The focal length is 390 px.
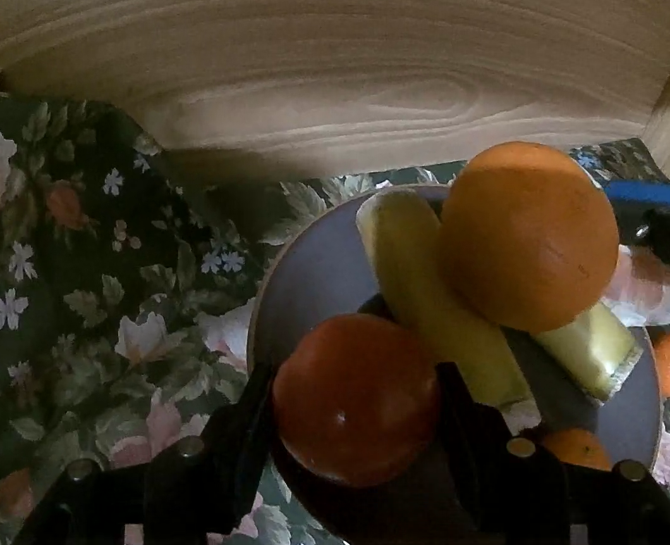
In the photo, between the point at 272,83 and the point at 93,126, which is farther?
the point at 272,83

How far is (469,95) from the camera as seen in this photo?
227 millimetres

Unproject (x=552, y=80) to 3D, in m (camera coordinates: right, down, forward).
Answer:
(0.160, -0.145, 0.232)

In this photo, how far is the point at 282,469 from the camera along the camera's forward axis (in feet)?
0.361

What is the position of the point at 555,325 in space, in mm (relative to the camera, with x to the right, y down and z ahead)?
(71, 17, 111)

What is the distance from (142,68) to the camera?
0.495 ft

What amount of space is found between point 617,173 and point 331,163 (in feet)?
0.829

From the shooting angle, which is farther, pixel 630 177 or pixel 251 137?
pixel 630 177

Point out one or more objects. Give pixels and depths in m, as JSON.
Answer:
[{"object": "wooden panel", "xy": [333, 30], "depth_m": 0.169}, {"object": "round plate", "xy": [308, 271], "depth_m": 0.166}, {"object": "large orange", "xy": [529, 234], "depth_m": 0.098}, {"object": "red tomato", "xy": [355, 399], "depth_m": 0.089}, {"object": "small mandarin", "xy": [575, 446], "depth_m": 0.107}]

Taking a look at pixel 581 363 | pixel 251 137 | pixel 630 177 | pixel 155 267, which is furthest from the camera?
pixel 630 177

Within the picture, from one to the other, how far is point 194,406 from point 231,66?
15.5 cm

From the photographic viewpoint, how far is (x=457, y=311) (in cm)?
13.2

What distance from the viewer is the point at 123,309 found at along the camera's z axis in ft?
0.495

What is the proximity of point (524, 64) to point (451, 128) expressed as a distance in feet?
0.239

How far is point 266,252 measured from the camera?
18.9 cm

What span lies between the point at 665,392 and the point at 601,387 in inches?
2.52

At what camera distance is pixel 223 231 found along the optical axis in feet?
0.538

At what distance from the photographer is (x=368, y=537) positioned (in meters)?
0.100
